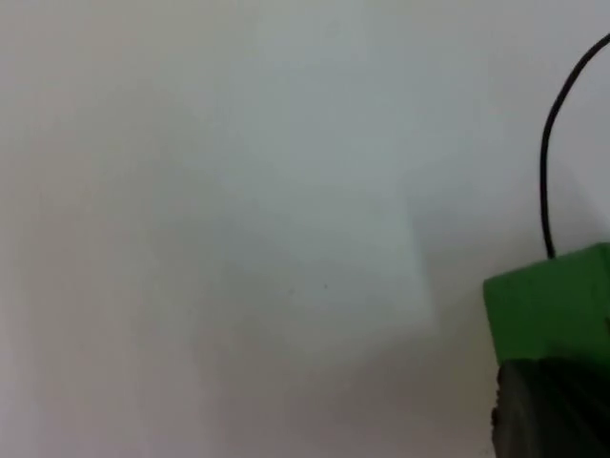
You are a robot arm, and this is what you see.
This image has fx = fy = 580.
Prompt: From this vantage point, how far off is point (x=429, y=364)?
A) 10.1 centimetres
B) 15.1 centimetres
Response: B

Prompt: From this vantage point, how far off is point (x=453, y=437)?
A) 27.4 centimetres
B) 4.2 centimetres
C) 7.9 centimetres
D) 14.7 centimetres
Response: D

Prompt: From this vantage point, how far off is point (x=571, y=215)?
A) 54.2 centimetres
B) 97.4 centimetres
C) 30.1 centimetres
D) 16.7 centimetres
Response: D

Prompt: From this vantage point, how far off is point (x=53, y=388)?
A) 20.0 centimetres
B) 13.6 centimetres
Response: B

Prompt: From this vantage point, how far off is point (x=354, y=183)?
A) 16.0 centimetres
B) 22.6 centimetres
Response: A

Prompt: From this vantage point, how far off is point (x=86, y=336)?
A) 5.1 centimetres
B) 23.2 centimetres
C) 14.0 centimetres
D) 8.4 centimetres
Response: C

